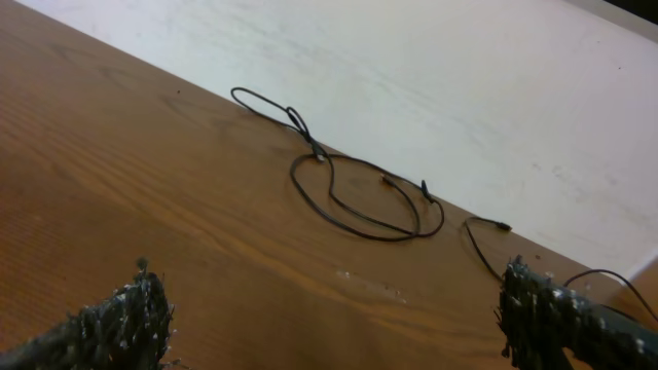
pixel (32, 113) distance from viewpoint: 389 millimeters
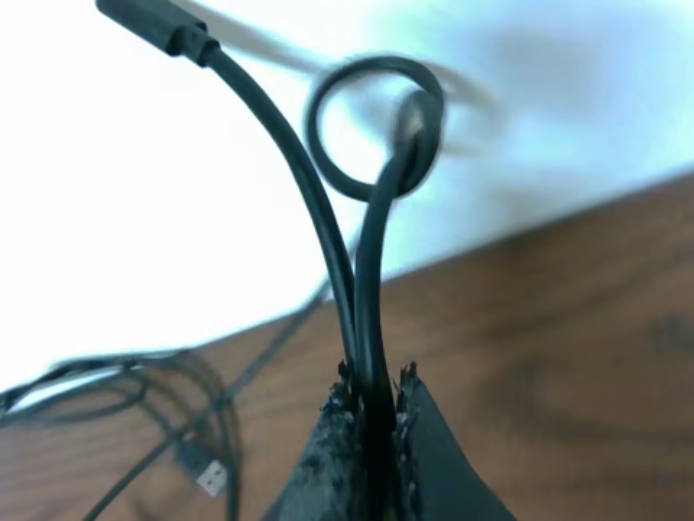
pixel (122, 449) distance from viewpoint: 268 millimeters
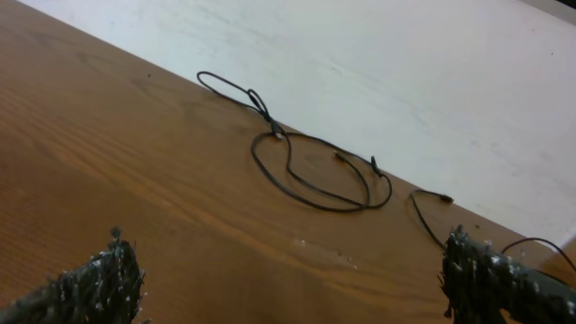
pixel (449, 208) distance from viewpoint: 628 millimeters
